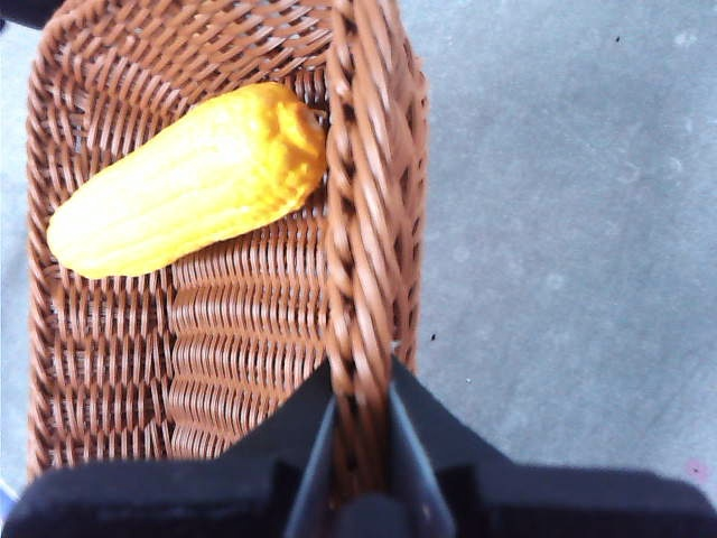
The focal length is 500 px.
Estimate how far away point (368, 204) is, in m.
0.105
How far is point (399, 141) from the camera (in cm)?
12.3
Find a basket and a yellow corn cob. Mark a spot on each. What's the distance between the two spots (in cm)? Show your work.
Basket: at (165, 363), depth ≈ 23.2 cm
Yellow corn cob: at (240, 163), depth ≈ 15.1 cm
Offset in the image plane ≈ 9.3 cm
Depth offset = 23.2 - 15.1 = 8.1 cm
Total distance = sqrt(offset in the image plane^2 + depth offset^2) = sqrt(9.3^2 + 8.1^2) = 12.3 cm
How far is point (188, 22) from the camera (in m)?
0.188
